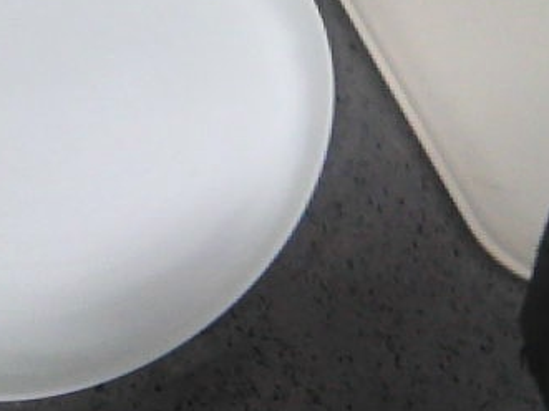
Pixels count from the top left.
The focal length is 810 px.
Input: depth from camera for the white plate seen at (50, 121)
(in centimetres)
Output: 28.2 centimetres
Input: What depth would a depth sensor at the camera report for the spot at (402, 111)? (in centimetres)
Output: 27.6 centimetres
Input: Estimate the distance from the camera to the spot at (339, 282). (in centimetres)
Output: 25.8 centimetres
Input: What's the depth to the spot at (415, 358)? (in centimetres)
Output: 24.9 centimetres
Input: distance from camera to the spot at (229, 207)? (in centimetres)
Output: 26.7 centimetres
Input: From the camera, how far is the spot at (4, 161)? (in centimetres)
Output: 27.8 centimetres
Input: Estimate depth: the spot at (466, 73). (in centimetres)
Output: 27.5 centimetres
